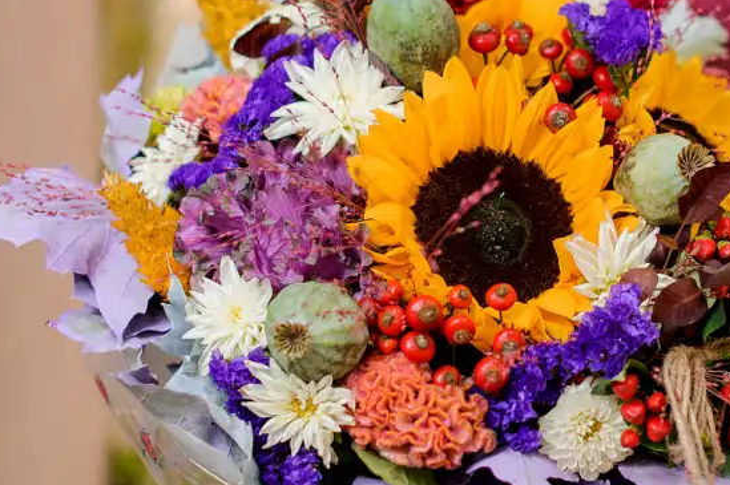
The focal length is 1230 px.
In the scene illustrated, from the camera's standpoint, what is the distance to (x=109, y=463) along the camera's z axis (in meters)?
2.08

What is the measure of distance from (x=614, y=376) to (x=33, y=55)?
1.11 meters

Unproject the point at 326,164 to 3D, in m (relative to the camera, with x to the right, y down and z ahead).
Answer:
(-0.02, -0.04, 0.70)

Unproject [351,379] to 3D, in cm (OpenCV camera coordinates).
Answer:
(-1, 7, 67)

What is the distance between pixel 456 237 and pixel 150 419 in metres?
0.20

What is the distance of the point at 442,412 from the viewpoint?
0.64m

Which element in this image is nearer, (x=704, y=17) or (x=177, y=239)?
(x=177, y=239)

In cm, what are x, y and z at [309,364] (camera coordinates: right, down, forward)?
(-3, 6, 65)

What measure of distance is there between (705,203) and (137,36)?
1545mm

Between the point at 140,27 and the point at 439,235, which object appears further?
the point at 140,27

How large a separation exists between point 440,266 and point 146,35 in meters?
1.50

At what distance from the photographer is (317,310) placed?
645mm

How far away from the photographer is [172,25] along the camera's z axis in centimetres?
242

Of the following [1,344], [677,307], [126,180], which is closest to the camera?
[677,307]

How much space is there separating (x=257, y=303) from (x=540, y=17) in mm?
250

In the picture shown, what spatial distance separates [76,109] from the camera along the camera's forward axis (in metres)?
1.79

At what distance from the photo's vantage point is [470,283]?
689 mm

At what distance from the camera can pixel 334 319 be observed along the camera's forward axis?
0.64 meters

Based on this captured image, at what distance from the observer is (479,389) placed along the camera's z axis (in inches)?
26.4

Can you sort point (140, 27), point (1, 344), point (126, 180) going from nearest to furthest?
point (126, 180) → point (1, 344) → point (140, 27)

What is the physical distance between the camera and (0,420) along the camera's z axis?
4.90ft

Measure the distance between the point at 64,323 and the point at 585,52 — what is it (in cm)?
35

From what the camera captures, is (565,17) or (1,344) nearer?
(565,17)
